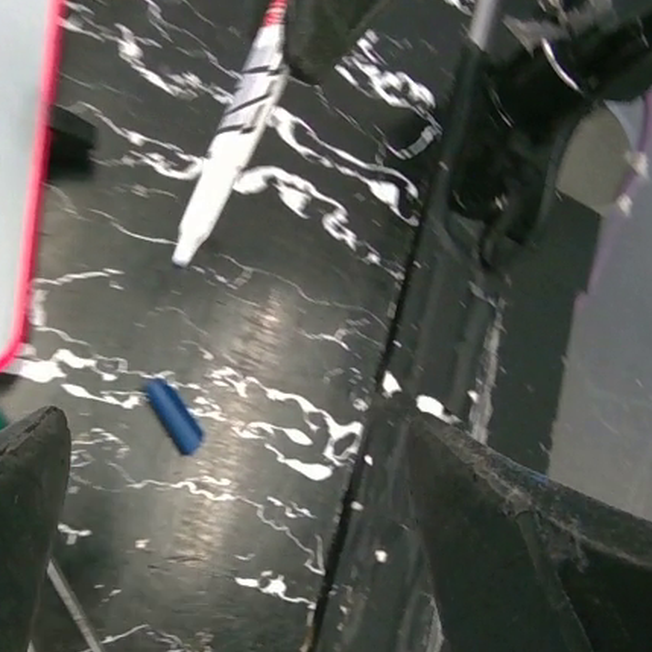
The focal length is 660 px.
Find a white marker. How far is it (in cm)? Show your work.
Location: (263, 81)
Opposite edges: (184, 265), (283, 29)
Span in the image = √((283 − 184)² + (265 − 29)²) = 256 px
Real span ≈ 6.2 cm
Distance from the camera = focal length × real span ÷ span in the image = 660 × 6.2 ÷ 256 = 16.0 cm
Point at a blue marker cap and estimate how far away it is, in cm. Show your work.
Location: (183, 427)
Opposite edges: (152, 379), (195, 448)
Span in the image = √((195 − 152)² + (448 − 379)²) = 81 px
Real span ≈ 4.2 cm
Distance from the camera = focal length × real span ÷ span in the image = 660 × 4.2 ÷ 81 = 34.2 cm
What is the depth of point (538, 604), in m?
0.081
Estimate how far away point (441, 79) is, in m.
0.443
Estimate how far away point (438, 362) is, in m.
0.398
